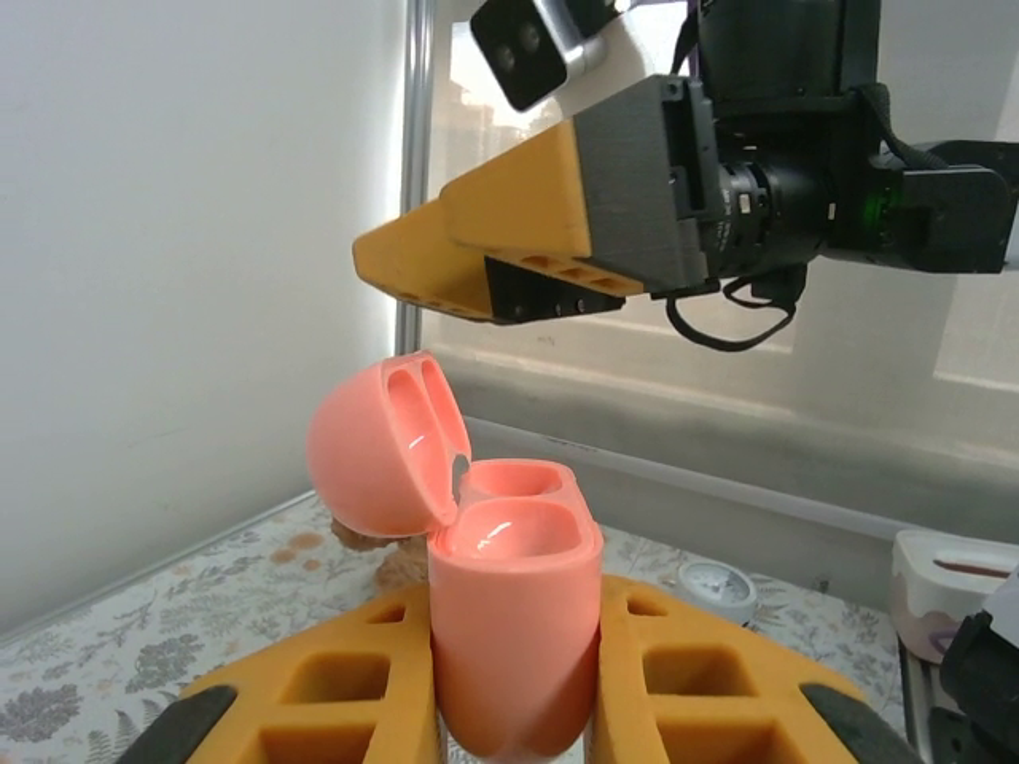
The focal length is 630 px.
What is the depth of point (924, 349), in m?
0.73
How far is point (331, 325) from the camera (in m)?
0.91
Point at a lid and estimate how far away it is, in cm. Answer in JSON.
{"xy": [387, 436], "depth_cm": 7.3}
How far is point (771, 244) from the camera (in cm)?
25.7
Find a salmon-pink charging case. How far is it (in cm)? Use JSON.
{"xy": [515, 537], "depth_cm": 7.4}
